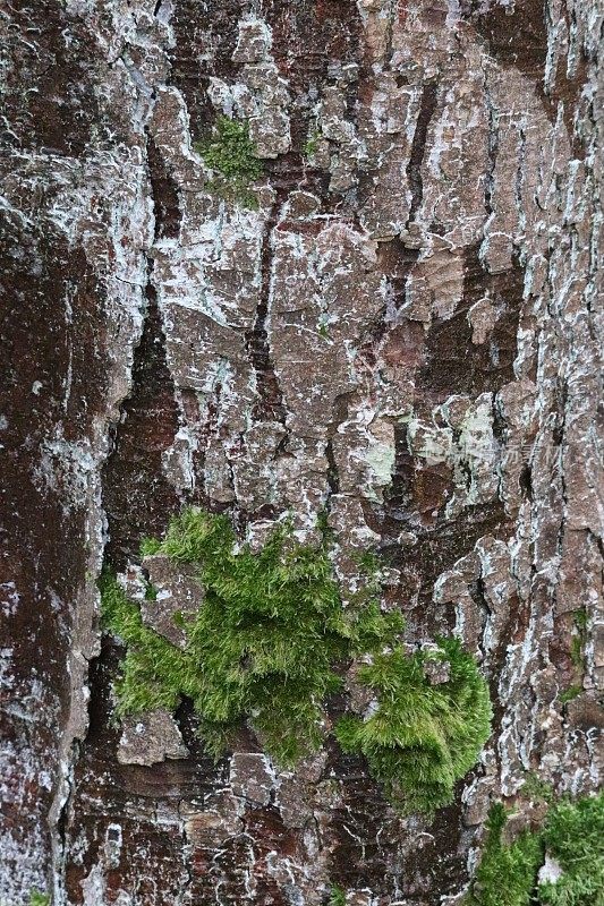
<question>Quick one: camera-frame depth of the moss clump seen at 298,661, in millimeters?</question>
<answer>576 mm.</answer>
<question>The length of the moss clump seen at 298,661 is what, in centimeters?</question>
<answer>20.0 cm.</answer>
